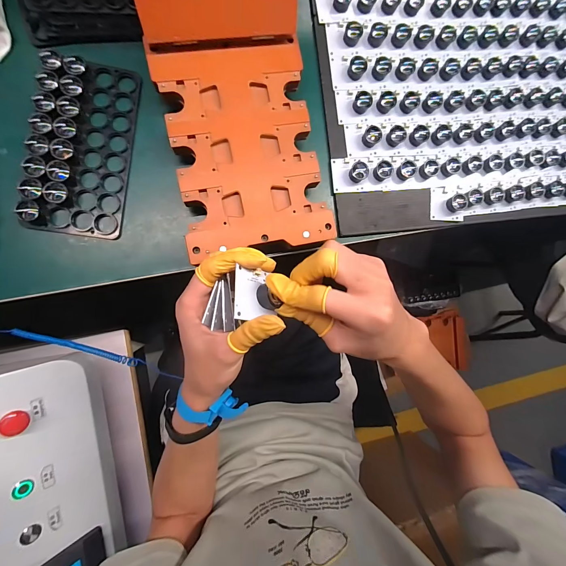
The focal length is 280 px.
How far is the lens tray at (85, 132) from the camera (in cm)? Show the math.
Edges: (90, 62), (64, 233)
Physical size: about 19.1 cm
Apparent size = sqrt((90 - 64)^2 + (233 - 62)^2) = 173 px
Distance = focal length * physical size / apparent size = 280 * 19.1 / 173 = 30.9 cm
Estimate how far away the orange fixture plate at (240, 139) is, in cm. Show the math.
Edges: (220, 49), (259, 245)
Physical size: about 23.5 cm
Apparent size = sqrt((259 - 220)^2 + (245 - 49)^2) = 200 px
Distance = focal length * physical size / apparent size = 280 * 23.5 / 200 = 32.9 cm
